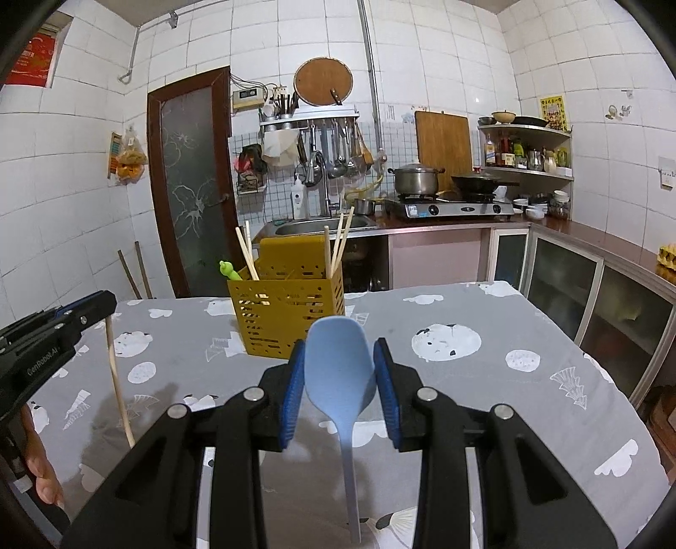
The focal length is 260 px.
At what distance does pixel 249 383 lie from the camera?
321 mm

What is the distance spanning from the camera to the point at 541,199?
4.775ft

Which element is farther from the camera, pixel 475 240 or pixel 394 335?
pixel 475 240

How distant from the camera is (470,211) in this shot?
3.925 feet

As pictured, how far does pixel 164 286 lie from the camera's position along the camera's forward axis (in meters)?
1.64

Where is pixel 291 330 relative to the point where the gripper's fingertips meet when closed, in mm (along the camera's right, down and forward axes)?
(-67, 37, 220)

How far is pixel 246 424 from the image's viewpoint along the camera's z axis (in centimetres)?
5.9

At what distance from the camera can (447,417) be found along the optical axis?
6.1 centimetres

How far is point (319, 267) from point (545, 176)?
1985 millimetres

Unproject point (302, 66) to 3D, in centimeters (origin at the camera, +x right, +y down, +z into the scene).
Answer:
(-23.1, -132.2, 122.5)

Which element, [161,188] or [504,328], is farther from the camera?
[161,188]

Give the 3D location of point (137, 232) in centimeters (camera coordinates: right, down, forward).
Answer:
(-147.8, -33.1, 146.3)

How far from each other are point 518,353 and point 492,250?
1.09 m

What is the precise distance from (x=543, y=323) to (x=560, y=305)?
111.9 centimetres

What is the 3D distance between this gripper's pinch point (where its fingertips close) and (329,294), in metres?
0.19

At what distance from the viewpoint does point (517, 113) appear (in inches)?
57.68

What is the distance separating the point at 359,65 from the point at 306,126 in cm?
59.4

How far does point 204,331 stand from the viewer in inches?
17.27

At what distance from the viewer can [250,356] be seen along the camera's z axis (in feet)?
1.24

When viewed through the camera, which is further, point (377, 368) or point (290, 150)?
point (290, 150)

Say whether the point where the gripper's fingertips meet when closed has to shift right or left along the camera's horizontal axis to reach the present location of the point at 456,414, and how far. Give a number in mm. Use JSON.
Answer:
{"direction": "right", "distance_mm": 32}

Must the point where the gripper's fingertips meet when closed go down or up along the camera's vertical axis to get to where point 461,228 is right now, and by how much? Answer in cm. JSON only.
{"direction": "up", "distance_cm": 27.0}

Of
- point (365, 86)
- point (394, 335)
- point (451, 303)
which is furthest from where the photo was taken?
point (365, 86)

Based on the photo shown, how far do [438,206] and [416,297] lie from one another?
84.0 centimetres

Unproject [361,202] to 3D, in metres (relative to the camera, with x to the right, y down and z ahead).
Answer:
(0.129, -0.443, 1.489)

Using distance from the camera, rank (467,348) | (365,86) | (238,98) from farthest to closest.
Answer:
(365,86) → (238,98) → (467,348)

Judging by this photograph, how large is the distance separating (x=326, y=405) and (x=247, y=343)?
1.020 feet
